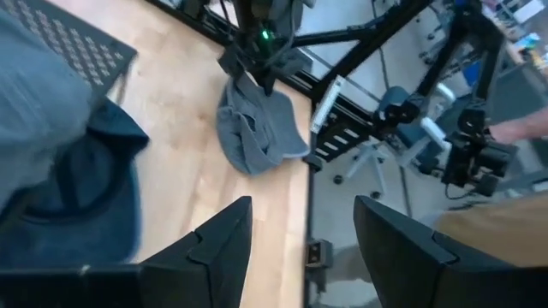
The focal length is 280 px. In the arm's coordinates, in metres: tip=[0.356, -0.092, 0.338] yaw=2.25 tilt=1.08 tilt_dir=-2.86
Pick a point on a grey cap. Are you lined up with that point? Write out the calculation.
Grey cap: at (44, 91)
Going straight down, the gripper lands at: (126, 300)
Gap right in the image ~ -0.120 m
Gap up in the image ~ 0.095 m
Image right, in the arm's axes = (cos(yaw), sin(yaw)) = (cos(2.25), sin(2.25)) = (-0.628, 0.778)
Image up, in the arm's axes = (-sin(yaw), cos(yaw)) = (-0.778, -0.628)
Move = gap right * image right + gap up * image up = -0.120 * (-0.628, 0.778) + 0.095 * (-0.778, -0.628) = (0.001, -0.153) m
New position = tip + move = (0.356, -0.092) + (0.001, -0.153) = (0.357, -0.245) m
Distance to move = sqrt(0.001**2 + (-0.153)**2) = 0.153 m
Lined up (within 0.02 m)? 0.153 >= 0.02, so no
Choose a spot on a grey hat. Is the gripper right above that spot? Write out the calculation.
Grey hat: at (261, 140)
Going straight down, the gripper lands at: (126, 300)
Gap right in the image ~ 0.160 m
Gap up in the image ~ 0.291 m
Image right, in the arm's axes = (cos(yaw), sin(yaw)) = (cos(2.25), sin(2.25)) = (-0.628, 0.778)
Image up, in the arm's axes = (-sin(yaw), cos(yaw)) = (-0.778, -0.628)
Move = gap right * image right + gap up * image up = 0.160 * (-0.628, 0.778) + 0.291 * (-0.778, -0.628) = (-0.327, -0.058) m
New position = tip + move = (0.356, -0.092) + (-0.327, -0.058) = (0.029, -0.150) m
Distance to move = sqrt((-0.327)**2 + (-0.058)**2) = 0.332 m
Lined up (within 0.02 m)? 0.332 >= 0.02, so no
